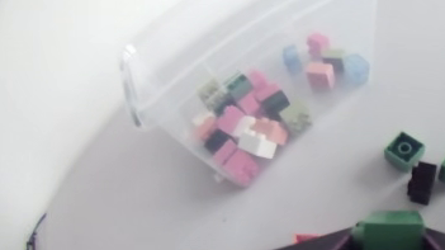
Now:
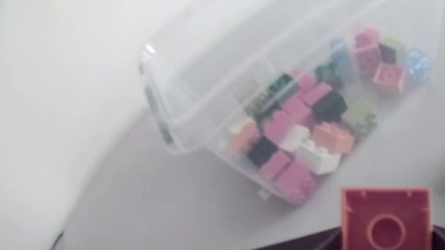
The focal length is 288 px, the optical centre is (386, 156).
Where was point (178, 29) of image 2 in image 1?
[153, 33]
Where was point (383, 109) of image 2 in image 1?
[323, 107]
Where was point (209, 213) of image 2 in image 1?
[172, 193]
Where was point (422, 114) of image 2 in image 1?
[356, 112]
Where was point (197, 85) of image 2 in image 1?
[167, 81]
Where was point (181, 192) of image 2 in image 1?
[150, 175]
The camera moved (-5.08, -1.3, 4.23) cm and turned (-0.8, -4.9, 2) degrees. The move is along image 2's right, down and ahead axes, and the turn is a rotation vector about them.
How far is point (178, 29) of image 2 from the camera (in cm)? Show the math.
In image 1: (153, 33)
Lens distortion: too large to triangulate
Depth ~ 20.7 cm
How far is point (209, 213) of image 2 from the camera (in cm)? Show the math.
In image 1: (172, 193)
Lens distortion: too large to triangulate
Depth ~ 28.8 cm
